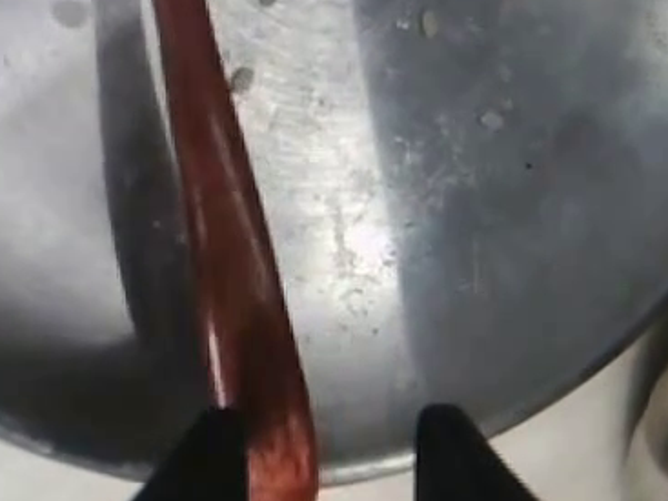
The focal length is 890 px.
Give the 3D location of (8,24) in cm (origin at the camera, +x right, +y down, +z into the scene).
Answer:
(-4.5, -3.1, 12.2)

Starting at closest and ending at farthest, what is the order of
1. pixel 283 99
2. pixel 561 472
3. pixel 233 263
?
pixel 233 263
pixel 283 99
pixel 561 472

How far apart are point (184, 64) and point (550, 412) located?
0.372ft

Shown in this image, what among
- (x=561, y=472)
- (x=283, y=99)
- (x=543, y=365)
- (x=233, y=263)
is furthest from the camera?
(x=561, y=472)

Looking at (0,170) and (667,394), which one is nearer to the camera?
(0,170)

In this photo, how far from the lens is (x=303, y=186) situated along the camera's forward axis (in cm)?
14.4

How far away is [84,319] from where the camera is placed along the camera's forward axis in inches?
5.16

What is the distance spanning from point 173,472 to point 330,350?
56 mm

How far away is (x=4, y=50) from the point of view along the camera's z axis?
123mm

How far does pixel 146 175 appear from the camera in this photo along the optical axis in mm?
134

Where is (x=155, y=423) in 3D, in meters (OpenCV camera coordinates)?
(-0.026, 0.025, 0.132)

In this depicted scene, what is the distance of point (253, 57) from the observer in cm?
13.7

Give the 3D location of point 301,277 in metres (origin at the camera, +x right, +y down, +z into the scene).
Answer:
(-0.005, 0.004, 0.146)

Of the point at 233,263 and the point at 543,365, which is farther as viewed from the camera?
the point at 543,365

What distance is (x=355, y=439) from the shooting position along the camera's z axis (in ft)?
0.485

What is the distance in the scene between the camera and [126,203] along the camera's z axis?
0.437ft

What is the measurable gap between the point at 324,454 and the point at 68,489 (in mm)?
44

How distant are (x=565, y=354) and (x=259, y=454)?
6.8 centimetres

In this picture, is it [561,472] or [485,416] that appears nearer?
[485,416]

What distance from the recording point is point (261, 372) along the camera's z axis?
12.3cm

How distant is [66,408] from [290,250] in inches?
1.66

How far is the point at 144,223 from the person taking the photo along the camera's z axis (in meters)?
0.134

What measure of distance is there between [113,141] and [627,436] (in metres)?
0.130
